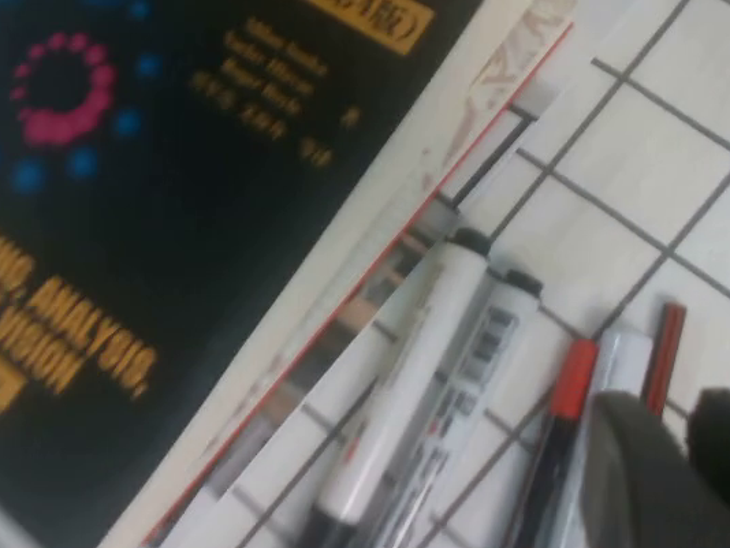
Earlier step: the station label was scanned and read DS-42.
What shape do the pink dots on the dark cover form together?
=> A ring
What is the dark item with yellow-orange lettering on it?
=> A book
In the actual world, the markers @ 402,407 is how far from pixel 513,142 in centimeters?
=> 10 cm.
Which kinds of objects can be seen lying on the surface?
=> A book, markers and other pen-like items
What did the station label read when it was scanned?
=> The station label read DS-42.
